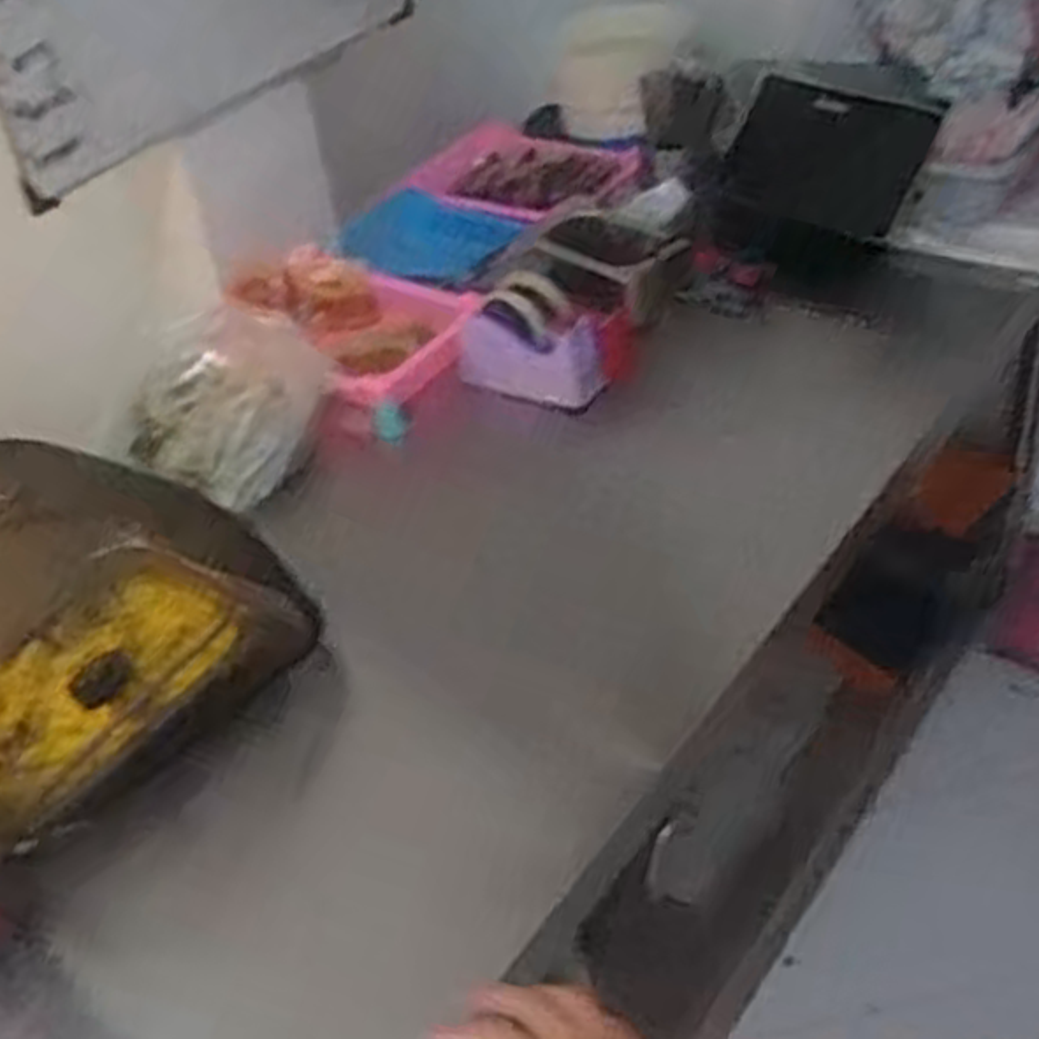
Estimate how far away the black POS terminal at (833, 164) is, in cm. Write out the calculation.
Edges: (738, 129), (917, 175)
Actual size: about 19.2 cm
Size in pixels = sqrt((917 - 738)^2 + (175 - 129)^2) = 185 px
Focal length: about 1280 px
Distance from the camera = focal length * actual size / size in pixels = 1280 * 19.2 / 185 = 132.8 cm
